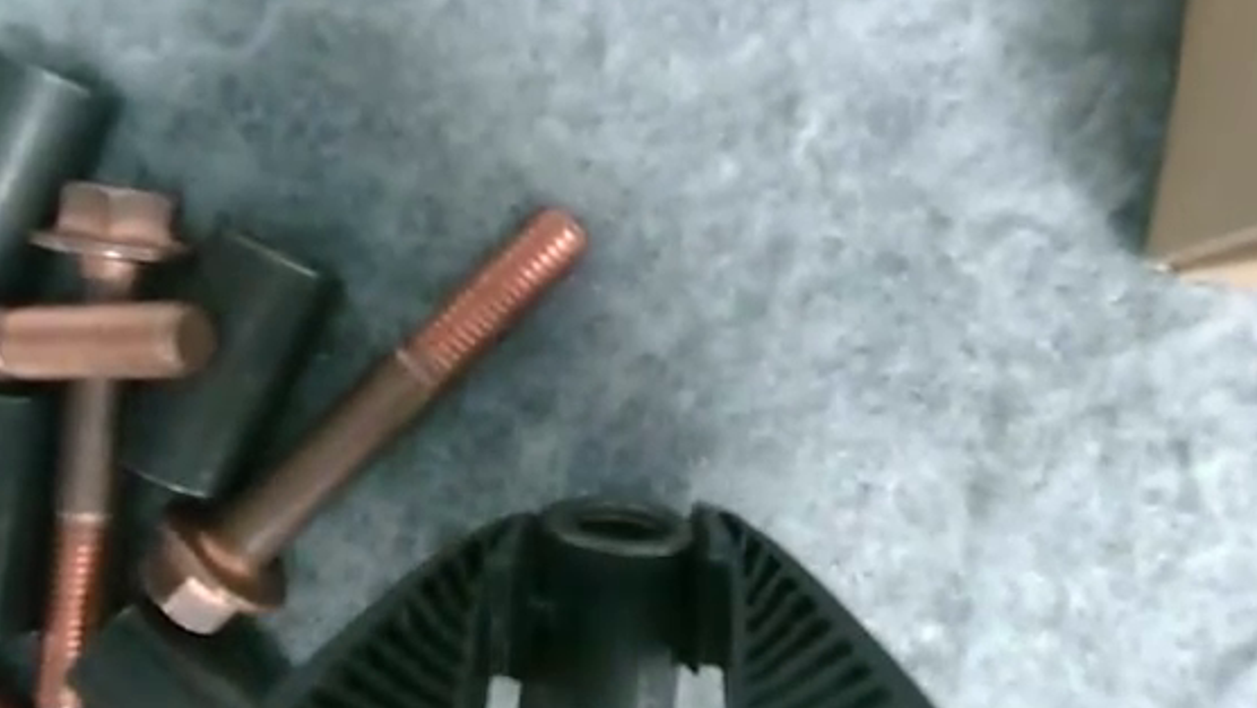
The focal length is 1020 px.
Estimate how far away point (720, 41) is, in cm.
13.9
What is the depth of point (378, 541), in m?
0.141
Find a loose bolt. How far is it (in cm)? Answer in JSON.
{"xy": [369, 406], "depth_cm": 13.4}
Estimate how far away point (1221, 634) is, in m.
0.134
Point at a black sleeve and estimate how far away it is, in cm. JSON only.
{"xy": [595, 677], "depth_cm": 11.2}
